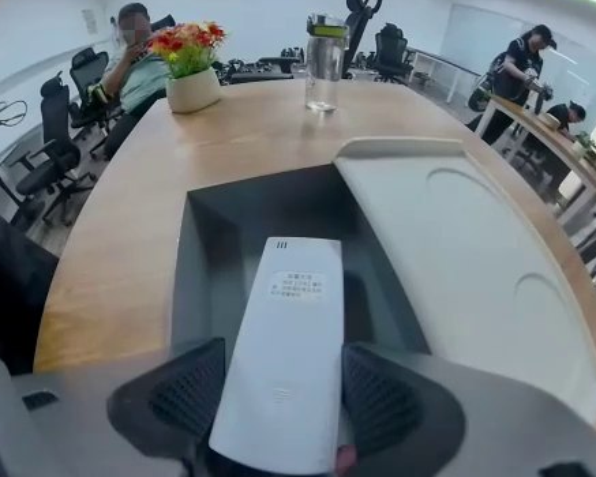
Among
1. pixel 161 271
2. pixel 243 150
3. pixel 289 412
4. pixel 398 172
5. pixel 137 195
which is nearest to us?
pixel 289 412

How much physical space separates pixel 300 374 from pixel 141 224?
221mm

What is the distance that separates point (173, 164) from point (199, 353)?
277mm

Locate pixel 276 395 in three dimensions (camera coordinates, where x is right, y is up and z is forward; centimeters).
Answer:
(-0.9, -6.9, 7.6)

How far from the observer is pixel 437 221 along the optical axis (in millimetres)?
113

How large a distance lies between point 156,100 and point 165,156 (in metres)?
1.047

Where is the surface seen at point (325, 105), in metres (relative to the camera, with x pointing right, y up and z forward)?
(0.056, 0.259, 0.361)

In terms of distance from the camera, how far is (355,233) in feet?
0.568

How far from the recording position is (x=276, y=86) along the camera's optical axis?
0.475m

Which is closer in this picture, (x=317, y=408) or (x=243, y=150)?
(x=317, y=408)

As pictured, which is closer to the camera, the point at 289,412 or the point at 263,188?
the point at 289,412

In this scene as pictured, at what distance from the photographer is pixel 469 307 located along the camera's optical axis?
82mm

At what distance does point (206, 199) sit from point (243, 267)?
62mm

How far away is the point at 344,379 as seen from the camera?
0.276 ft

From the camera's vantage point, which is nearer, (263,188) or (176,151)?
(263,188)

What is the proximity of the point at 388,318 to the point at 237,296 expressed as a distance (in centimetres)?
11.2

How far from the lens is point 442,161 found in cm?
15.1

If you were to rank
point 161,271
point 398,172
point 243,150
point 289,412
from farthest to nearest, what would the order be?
point 243,150, point 161,271, point 398,172, point 289,412

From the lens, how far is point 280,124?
328 mm

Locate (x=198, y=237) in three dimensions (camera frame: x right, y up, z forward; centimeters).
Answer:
(-8.1, 0.1, 15.6)

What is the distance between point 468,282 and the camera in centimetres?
9.0

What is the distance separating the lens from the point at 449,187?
5.27 inches

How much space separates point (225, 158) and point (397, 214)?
0.236 metres
